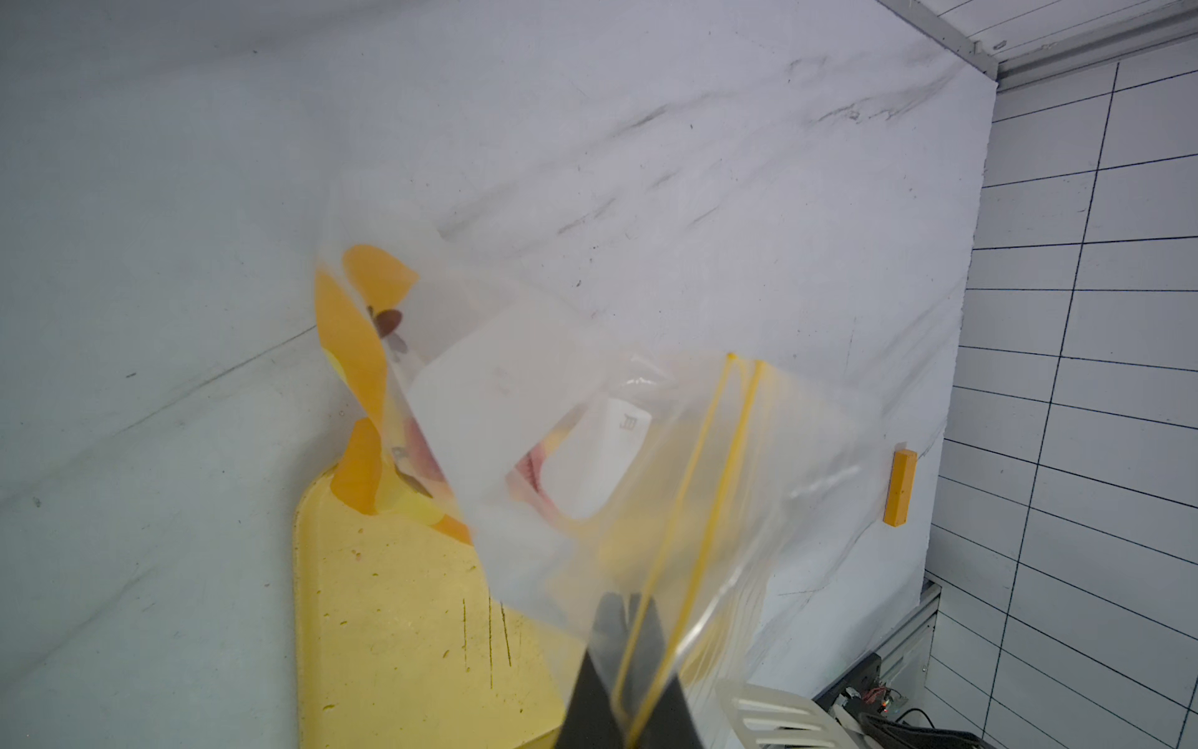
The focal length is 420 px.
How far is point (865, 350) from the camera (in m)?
0.461
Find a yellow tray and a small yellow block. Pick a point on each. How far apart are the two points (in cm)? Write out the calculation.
Yellow tray: pixel (418, 661), depth ≈ 24.4 cm
Small yellow block: pixel (905, 456), depth ≈ 52.9 cm
Offset across the image ≈ 48.0 cm
Depth offset = 52.9 - 24.4 = 28.5 cm
Distance = √(offset across the image² + depth offset²) = √(48.0² + 28.5²) = 55.8 cm
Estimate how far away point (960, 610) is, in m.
0.663
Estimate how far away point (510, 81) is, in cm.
22.2
